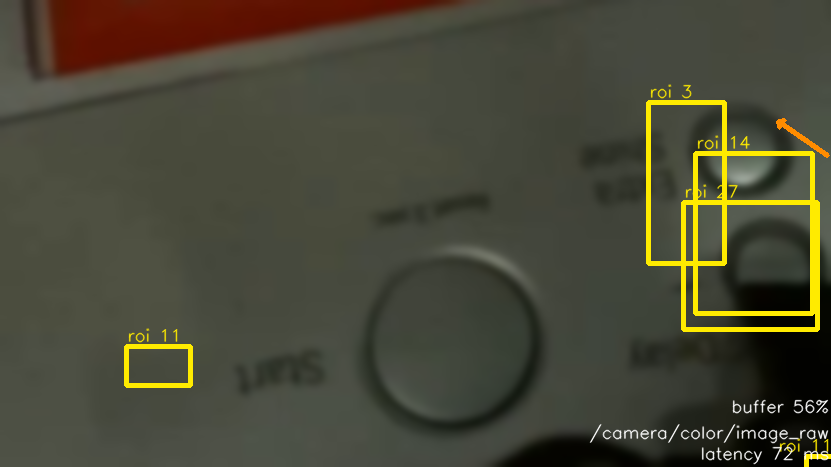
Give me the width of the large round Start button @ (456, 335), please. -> Around 0.9 inches across.
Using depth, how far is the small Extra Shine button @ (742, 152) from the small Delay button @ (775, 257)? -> Straight line: 0.6 inches.
